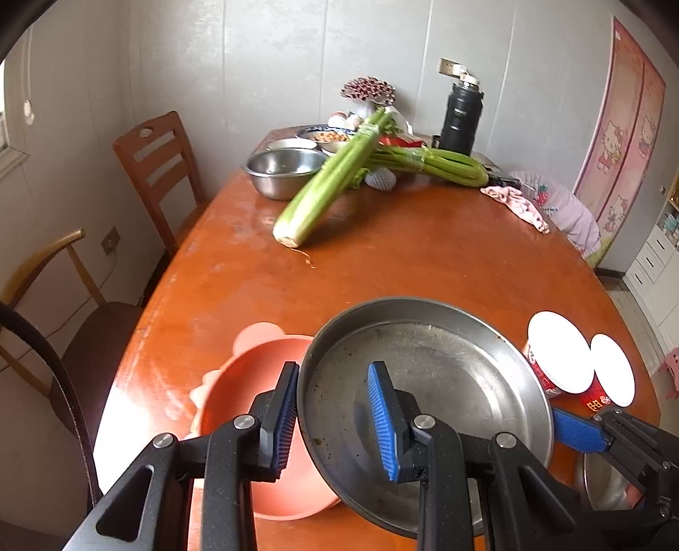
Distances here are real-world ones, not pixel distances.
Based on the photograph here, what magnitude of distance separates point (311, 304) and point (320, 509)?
22.3 cm

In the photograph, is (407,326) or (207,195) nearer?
(407,326)

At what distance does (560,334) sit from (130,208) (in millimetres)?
1489

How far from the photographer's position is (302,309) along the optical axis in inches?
12.40

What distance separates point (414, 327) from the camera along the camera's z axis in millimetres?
159

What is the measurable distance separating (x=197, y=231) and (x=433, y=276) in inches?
15.21

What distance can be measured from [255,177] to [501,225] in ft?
1.67

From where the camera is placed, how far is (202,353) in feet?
0.85

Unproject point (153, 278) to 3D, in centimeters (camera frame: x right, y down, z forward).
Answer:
(-97.5, -0.4, 121.1)

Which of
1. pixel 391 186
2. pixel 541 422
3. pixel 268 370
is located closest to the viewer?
pixel 541 422

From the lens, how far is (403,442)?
6.9cm

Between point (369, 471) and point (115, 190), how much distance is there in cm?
131.9

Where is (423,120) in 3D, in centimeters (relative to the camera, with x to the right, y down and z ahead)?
(36.5, -68.7, 102.6)

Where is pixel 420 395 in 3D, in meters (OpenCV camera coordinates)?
(0.044, 0.064, 0.133)

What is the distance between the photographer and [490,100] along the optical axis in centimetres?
93.4

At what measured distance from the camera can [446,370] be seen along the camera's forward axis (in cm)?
14.5

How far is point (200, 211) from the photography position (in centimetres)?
110.5

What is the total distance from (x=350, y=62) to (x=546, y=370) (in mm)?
1157

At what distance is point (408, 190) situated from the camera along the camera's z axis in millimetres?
579

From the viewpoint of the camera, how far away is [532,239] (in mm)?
499

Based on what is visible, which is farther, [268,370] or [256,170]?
[256,170]

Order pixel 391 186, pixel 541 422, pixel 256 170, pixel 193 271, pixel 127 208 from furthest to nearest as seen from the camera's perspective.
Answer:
pixel 127 208
pixel 391 186
pixel 256 170
pixel 193 271
pixel 541 422
